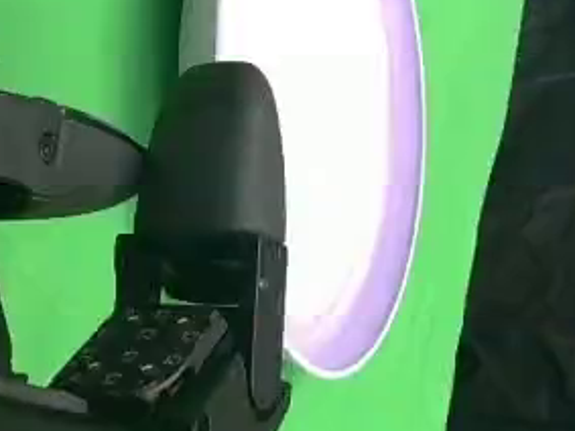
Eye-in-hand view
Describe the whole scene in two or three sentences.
A black robotic gripper reaches in from the left over a bright green surface. Beside it lies an oval-looking plate with a pale purple rim and a white, overexposed middle. Dark, black material runs along the right side of the view.
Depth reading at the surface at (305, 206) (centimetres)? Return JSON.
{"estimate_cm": 34.0}
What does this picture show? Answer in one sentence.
It shows a black robot gripper next to a white and light purple plate on a green surface.
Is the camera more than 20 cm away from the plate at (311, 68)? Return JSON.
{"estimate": true}
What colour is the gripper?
Black
